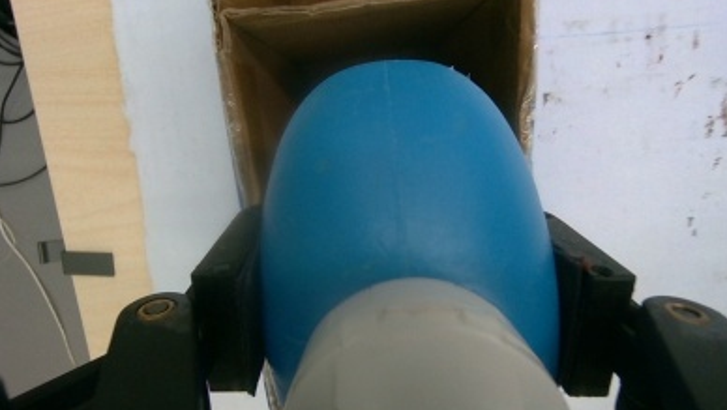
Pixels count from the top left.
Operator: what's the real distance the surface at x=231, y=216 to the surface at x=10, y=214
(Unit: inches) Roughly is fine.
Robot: approximately 44 inches
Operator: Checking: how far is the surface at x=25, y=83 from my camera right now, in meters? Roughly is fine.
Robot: approximately 0.97 meters
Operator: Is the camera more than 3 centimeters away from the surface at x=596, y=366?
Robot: yes
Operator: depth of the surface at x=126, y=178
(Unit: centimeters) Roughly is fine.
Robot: approximately 33 centimeters
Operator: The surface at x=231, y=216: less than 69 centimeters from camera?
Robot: yes
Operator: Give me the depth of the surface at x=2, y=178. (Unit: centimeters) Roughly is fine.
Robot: approximately 103 centimeters
